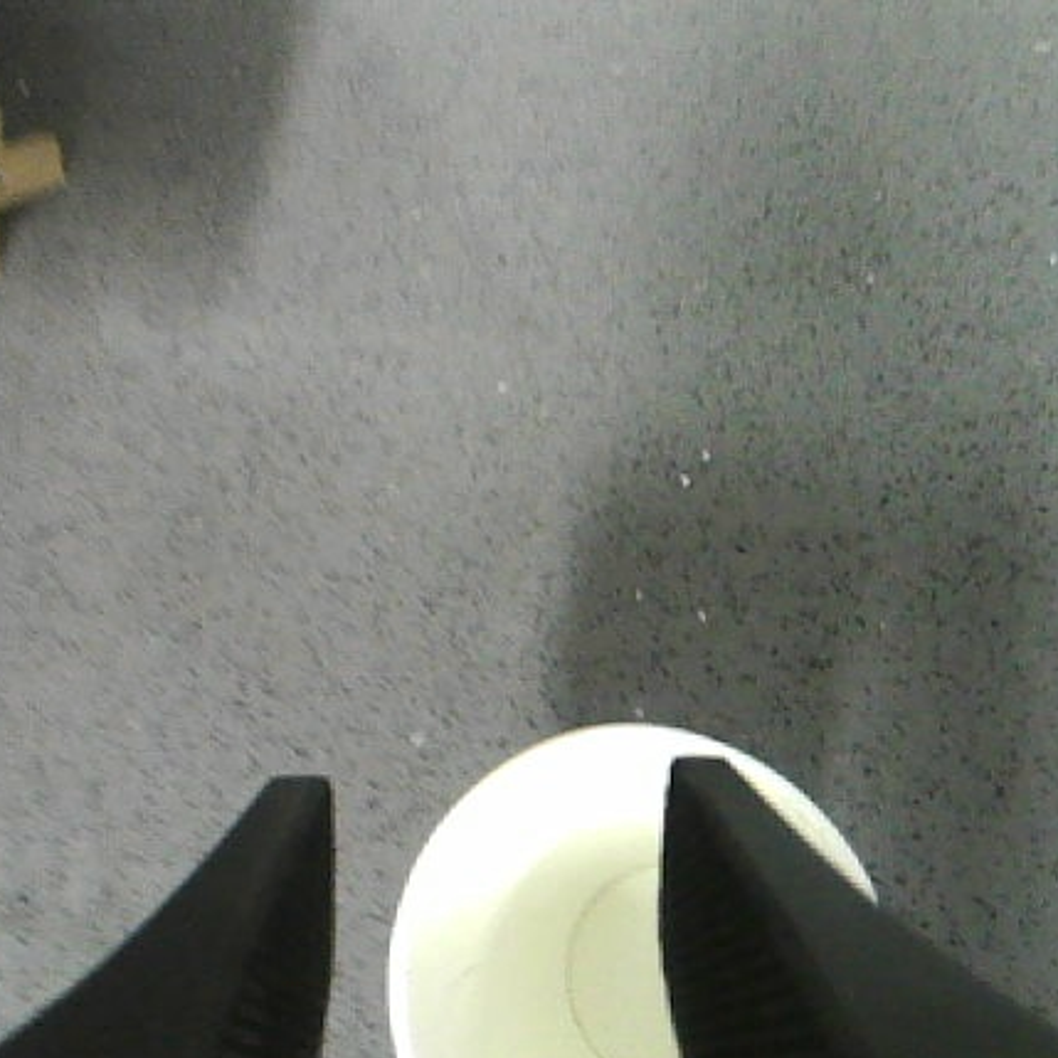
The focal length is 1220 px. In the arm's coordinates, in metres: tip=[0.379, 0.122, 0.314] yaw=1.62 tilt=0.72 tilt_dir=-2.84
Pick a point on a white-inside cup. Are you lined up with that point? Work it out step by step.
White-inside cup: pixel (585, 1037)
Going straight down, the gripper lands at: (657, 905)
Error right in the image: about -0.019 m
Error up in the image: about -0.032 m
Image right, in the arm's axes = (cos(yaw), sin(yaw)) = (cos(1.62), sin(1.62)) = (-0.049, 0.999)
Image up, in the arm's axes = (-sin(yaw), cos(yaw)) = (-0.999, -0.049)
Move = error right * image right + error up * image up = -0.019 * (-0.049, 0.999) + (-0.032) * (-0.999, -0.049) = (0.033, -0.017) m
Goal = tip + move = (0.379, 0.122) + (0.033, -0.017) = (0.412, 0.105) m
Length of the move = sqrt(0.033^2 + (-0.017)^2) = 0.037 m
Lined up (within 0.02 m)? 0.037 >= 0.02, so no
